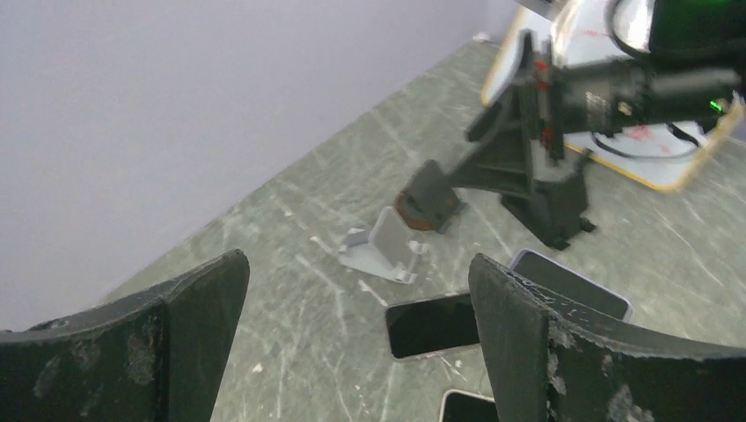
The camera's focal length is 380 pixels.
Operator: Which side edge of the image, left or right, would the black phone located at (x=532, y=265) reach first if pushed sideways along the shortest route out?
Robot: right
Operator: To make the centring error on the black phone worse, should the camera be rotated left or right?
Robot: left
